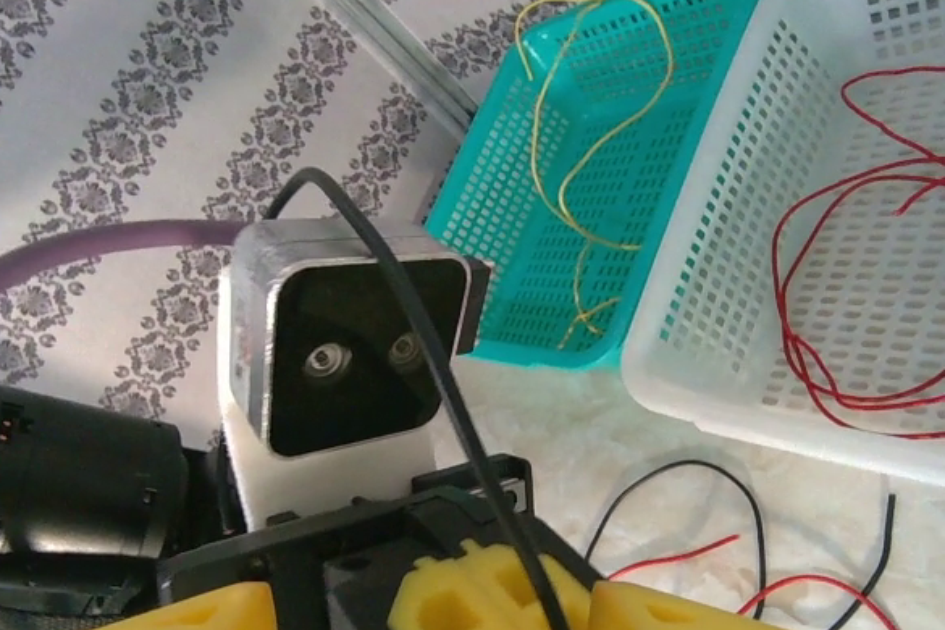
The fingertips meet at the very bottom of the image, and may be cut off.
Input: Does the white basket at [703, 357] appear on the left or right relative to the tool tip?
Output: Right, that's it.
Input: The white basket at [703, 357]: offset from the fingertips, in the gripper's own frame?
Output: It's 181 mm right, 99 mm down and 310 mm forward.
